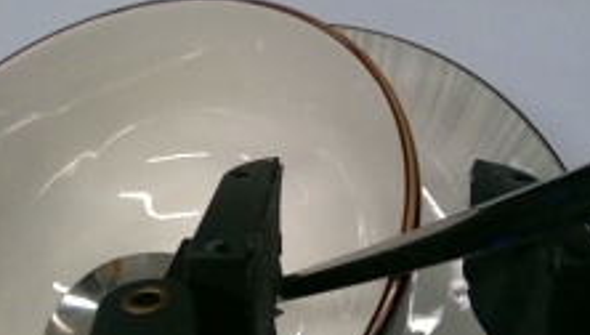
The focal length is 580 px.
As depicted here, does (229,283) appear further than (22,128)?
No

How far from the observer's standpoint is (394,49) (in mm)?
178

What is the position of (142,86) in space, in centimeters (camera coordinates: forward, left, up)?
(14.6, 3.8, 2.0)

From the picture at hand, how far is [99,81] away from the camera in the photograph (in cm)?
14.4

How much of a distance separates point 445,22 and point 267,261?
0.549 ft

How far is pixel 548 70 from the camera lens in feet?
0.647

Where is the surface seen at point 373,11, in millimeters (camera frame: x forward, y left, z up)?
(232, -32, 63)

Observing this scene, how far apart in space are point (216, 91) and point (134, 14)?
2.7cm

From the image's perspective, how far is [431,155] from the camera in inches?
6.74

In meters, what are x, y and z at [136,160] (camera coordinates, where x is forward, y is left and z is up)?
(0.155, 0.042, 0.002)

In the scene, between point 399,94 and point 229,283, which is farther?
point 399,94

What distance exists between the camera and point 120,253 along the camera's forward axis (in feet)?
0.517

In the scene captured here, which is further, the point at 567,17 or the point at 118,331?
the point at 567,17

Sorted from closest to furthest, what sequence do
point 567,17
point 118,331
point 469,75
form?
point 118,331
point 469,75
point 567,17

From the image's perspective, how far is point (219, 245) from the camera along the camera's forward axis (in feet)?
0.247

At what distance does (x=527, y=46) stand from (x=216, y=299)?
17.4 centimetres

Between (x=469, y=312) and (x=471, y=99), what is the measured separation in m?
0.059

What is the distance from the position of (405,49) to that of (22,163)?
0.111 m

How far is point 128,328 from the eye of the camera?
0.064 meters

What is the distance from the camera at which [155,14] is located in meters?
0.139

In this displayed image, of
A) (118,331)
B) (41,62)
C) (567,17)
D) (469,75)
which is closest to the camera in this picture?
(118,331)

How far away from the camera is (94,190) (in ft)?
0.504

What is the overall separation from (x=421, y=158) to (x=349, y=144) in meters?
0.052
